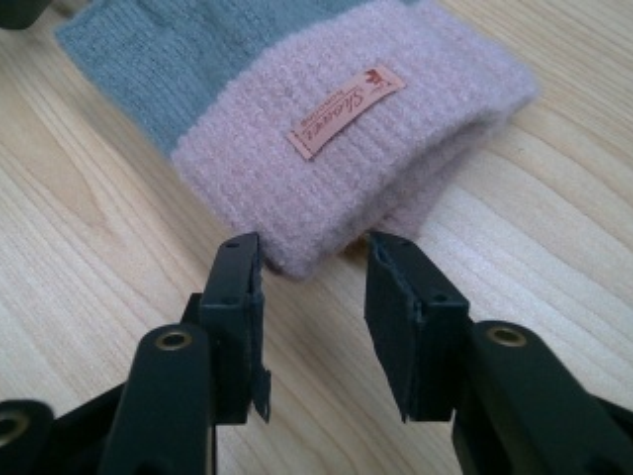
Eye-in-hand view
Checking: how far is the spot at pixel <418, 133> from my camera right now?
approx. 11.1cm

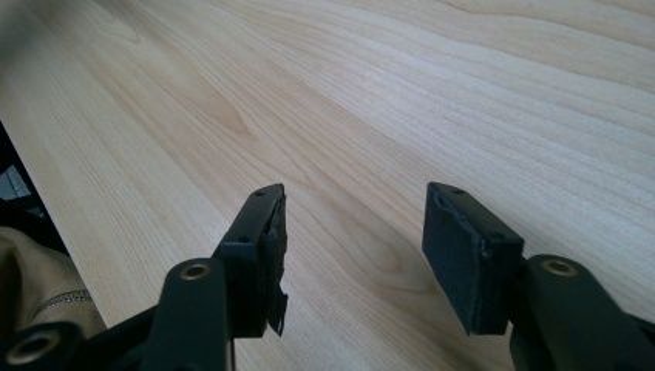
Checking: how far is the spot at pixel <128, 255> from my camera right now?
approx. 17.6cm

